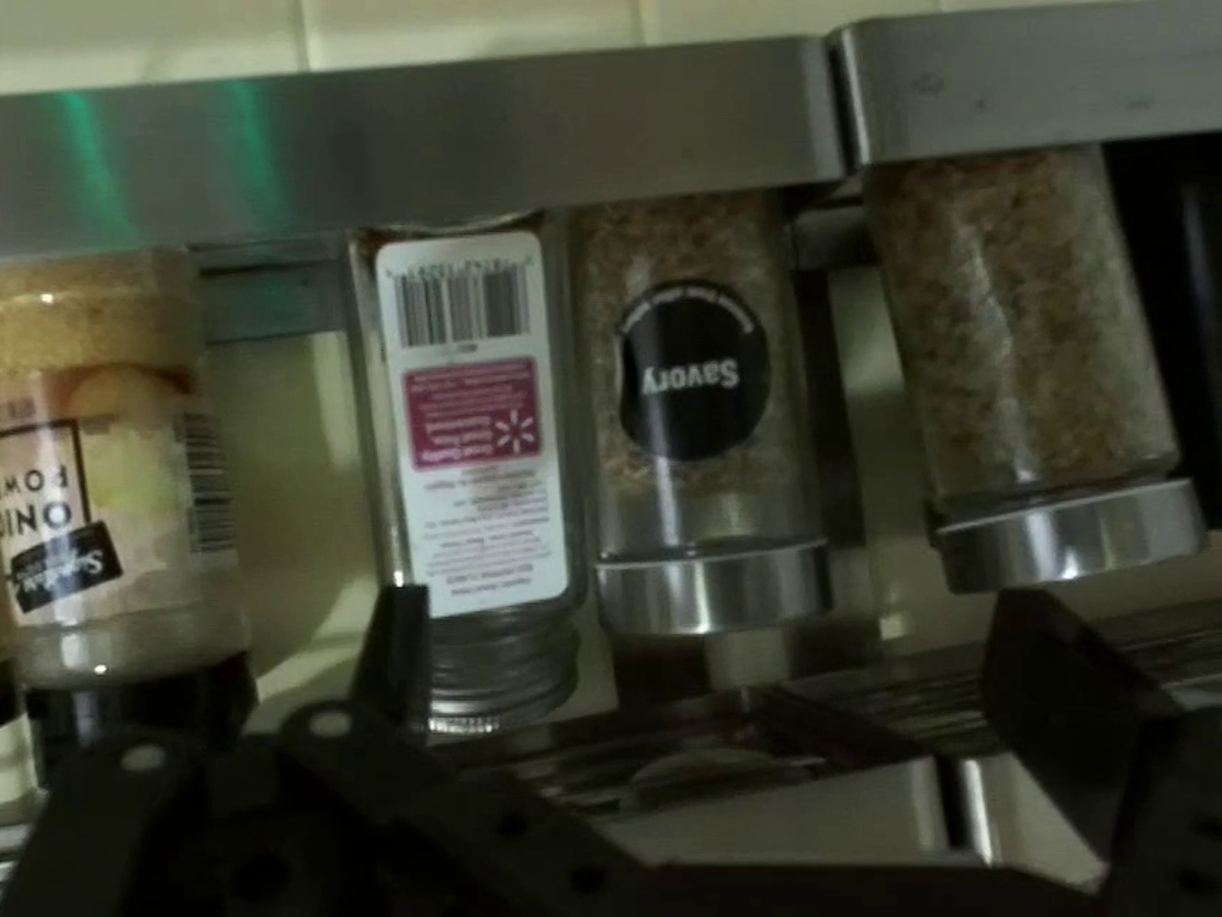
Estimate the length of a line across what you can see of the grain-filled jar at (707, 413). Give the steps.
Actual size: about 3.8 cm
Opposite edges: (593, 423), (803, 406)
Apparent size = sqrt((803 - 593)^2 + (423 - 406)^2) = 211 px
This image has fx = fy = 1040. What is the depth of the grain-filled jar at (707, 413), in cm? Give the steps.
Depth = focal length * actual size / apparent size = 1040 * 3.8 / 211 = 18.7 cm
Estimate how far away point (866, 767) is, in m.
0.176
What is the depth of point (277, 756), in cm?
11.1
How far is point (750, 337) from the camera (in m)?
0.182
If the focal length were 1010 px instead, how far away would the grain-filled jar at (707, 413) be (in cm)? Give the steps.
Depth = focal length * actual size / apparent size = 1010 * 3.8 / 211 = 18.2 cm
